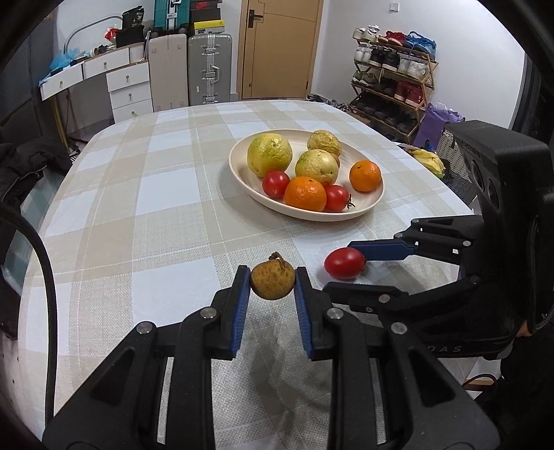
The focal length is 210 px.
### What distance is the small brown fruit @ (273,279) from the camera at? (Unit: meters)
0.101 meters

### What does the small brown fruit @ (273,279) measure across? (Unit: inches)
0.9 inches

